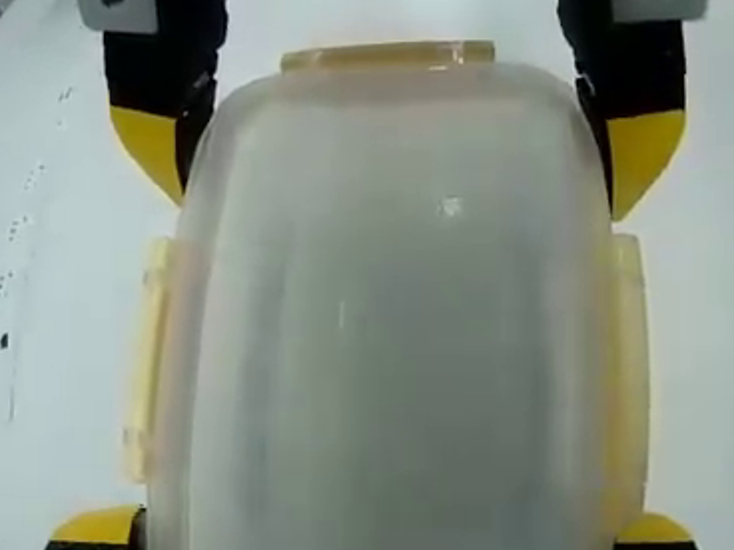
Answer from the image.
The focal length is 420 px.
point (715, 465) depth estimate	114 mm.
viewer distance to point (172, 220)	197 mm.
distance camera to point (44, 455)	173 mm.
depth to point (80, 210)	220 mm.
